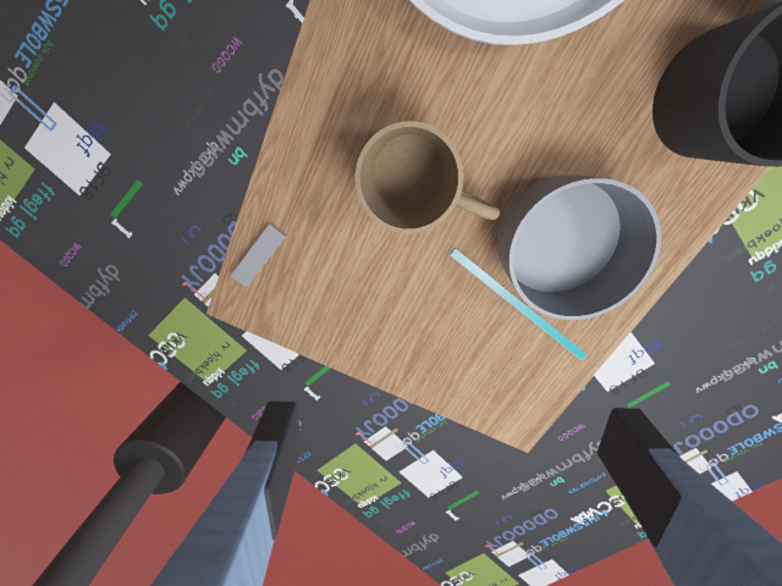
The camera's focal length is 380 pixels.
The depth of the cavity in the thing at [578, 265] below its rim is 5cm.
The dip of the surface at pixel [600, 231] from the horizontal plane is 0°.
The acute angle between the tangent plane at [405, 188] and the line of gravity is 90°.
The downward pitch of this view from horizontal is 68°.
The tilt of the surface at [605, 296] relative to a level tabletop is 89°.
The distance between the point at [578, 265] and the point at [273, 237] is 29cm.
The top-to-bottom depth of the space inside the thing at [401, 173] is 7cm.
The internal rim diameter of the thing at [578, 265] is 11cm.
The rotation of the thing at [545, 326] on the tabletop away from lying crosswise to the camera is 38°.
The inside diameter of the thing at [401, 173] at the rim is 7cm.
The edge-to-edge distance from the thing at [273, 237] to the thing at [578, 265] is 20cm.
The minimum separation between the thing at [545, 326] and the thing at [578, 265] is 1cm.
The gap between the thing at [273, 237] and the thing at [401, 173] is 10cm.
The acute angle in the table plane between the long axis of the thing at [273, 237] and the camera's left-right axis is 49°.
